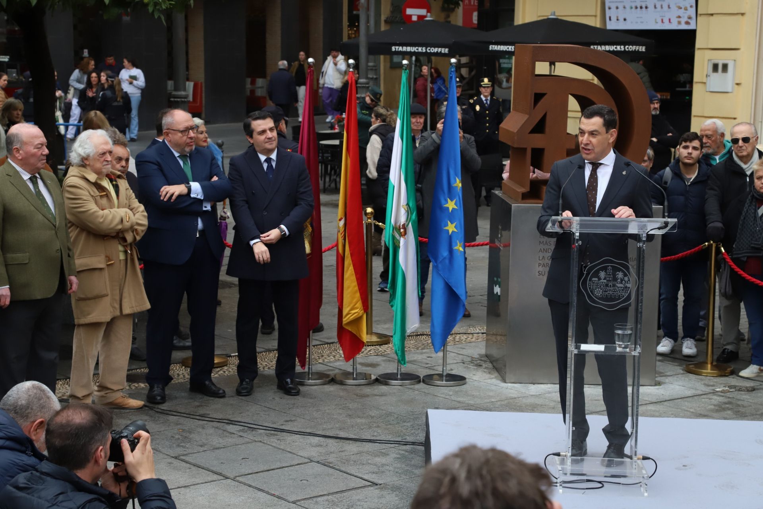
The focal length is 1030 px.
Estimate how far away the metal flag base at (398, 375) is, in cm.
783.2
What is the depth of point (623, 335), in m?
5.246
